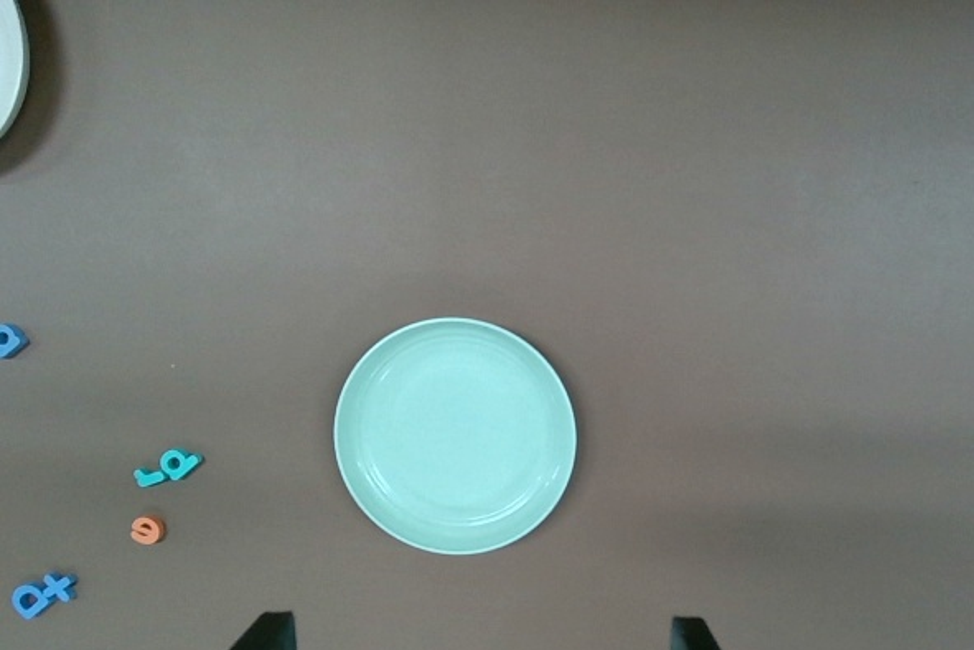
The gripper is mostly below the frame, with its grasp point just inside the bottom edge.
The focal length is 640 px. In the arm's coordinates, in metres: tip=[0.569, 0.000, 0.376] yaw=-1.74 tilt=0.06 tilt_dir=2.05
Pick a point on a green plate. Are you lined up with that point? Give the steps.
Green plate: pixel (455, 434)
Going straight down, the gripper lands at: (535, 403)
Offset right in the image ≈ -0.067 m
Offset up in the image ≈ -0.028 m
Image right, in the arm's axes = (cos(yaw), sin(yaw)) = (cos(-1.74), sin(-1.74)) = (-0.168, -0.986)
Image up, in the arm's axes = (-sin(yaw), cos(yaw)) = (0.986, -0.168)
Move = offset right × image right + offset up × image up = -0.067 × (-0.168, -0.986) + (-0.028) × (0.986, -0.168) = (-0.016, 0.071) m
New position = tip + move = (0.569, 0.000) + (-0.016, 0.071) = (0.553, 0.071) m
Length of the move = √((-0.016)² + 0.071²) = 0.073 m
Lined up (within 0.02 m)? 0.073 ≥ 0.02, so no
